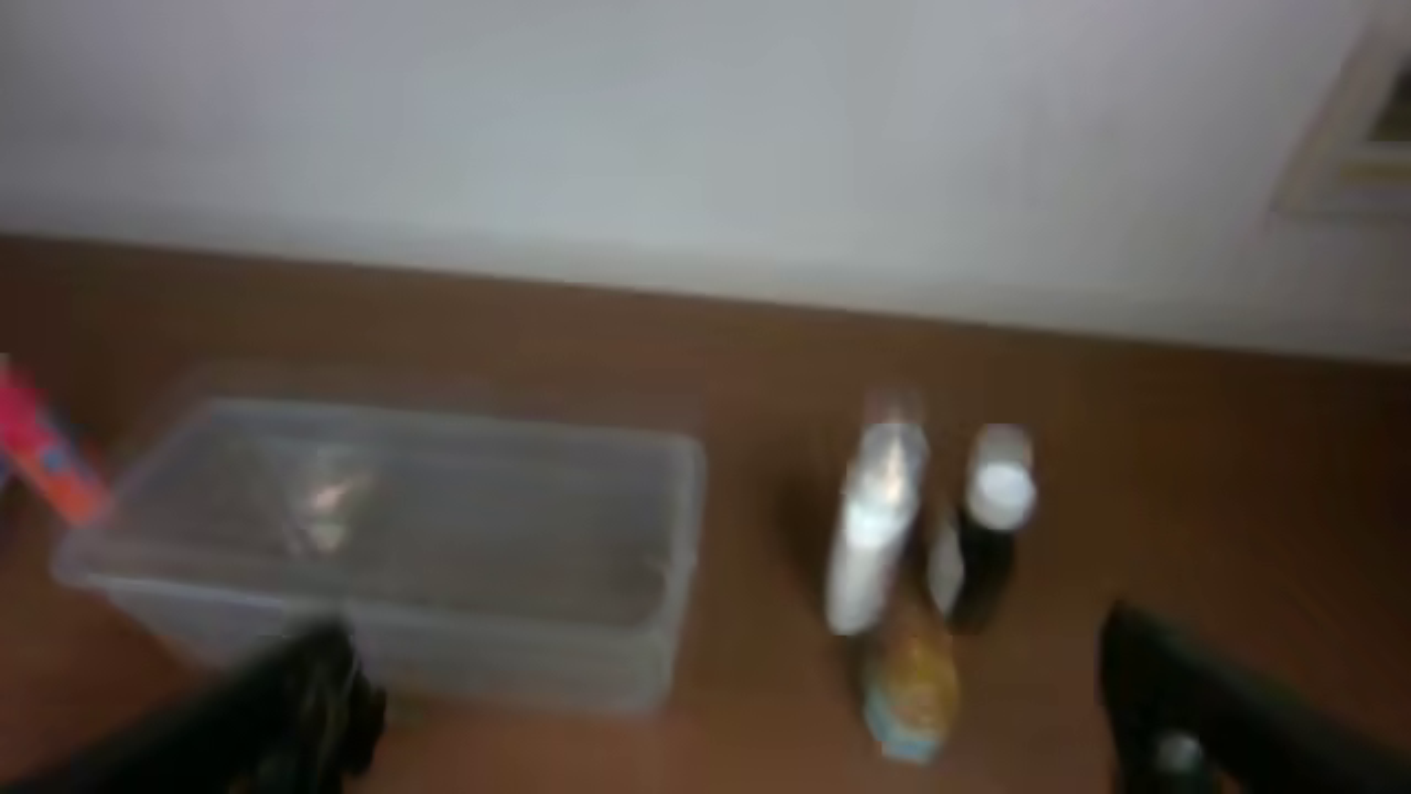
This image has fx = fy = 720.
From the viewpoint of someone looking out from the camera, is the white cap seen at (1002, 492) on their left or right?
right
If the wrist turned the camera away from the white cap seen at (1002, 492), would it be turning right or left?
left
